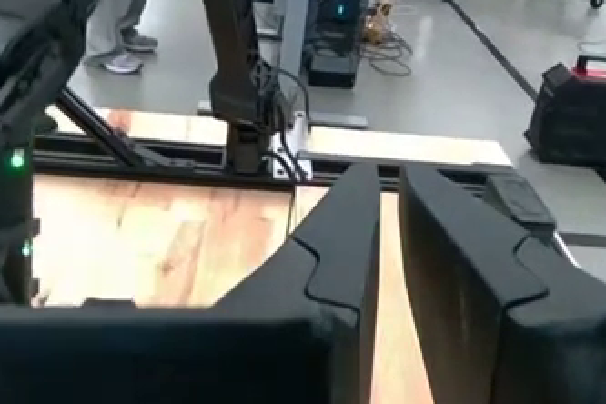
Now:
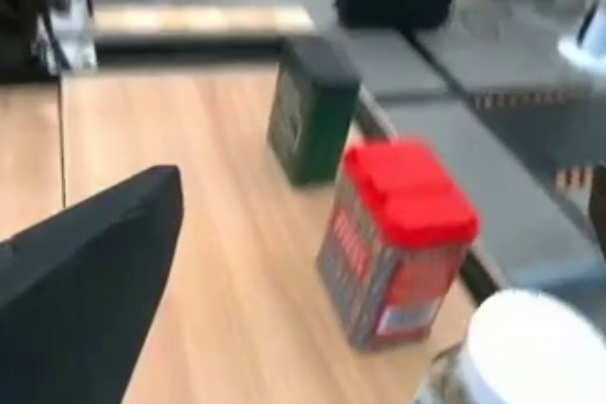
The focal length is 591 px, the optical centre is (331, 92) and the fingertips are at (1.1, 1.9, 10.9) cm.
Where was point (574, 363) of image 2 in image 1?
out of view
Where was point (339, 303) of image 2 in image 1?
out of view
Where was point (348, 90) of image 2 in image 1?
[545, 229]
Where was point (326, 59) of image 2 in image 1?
[523, 197]
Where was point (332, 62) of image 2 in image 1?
[529, 201]
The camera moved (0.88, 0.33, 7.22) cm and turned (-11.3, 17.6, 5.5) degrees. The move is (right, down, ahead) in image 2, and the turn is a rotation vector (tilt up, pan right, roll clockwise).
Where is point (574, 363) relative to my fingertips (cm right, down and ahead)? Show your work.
Match in image 1: out of view, so can't triangulate
Depth by eye ≈ 17.5 cm
Right of the camera = (x - centre x) · depth / focal length = (574 - 331) · 17.5 / 591 = 7.2 cm
Down from the camera = (y - centre y) · depth / focal length = (363 - 92) · 17.5 / 591 = 8.0 cm
Offset = (right, down, depth) - fingertips = (7.2, 8.0, 17.5) - (1.1, 1.9, 10.9) = (6.1, 6.1, 6.6) cm
If I closed now, would that point be between the fingertips? no
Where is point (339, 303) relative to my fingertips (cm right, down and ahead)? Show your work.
Match in image 1: out of view, so can't triangulate
Depth by eye ≈ 29.5 cm
Right of the camera = (x - centre x) · depth / focal length = (339 - 331) · 29.5 / 591 = 0.4 cm
Down from the camera = (y - centre y) · depth / focal length = (303 - 92) · 29.5 / 591 = 10.5 cm
Offset = (right, down, depth) - fingertips = (0.4, 10.5, 29.5) - (1.1, 1.9, 10.9) = (-0.7, 8.6, 18.6) cm
If I closed now, would that point be between the fingertips? no
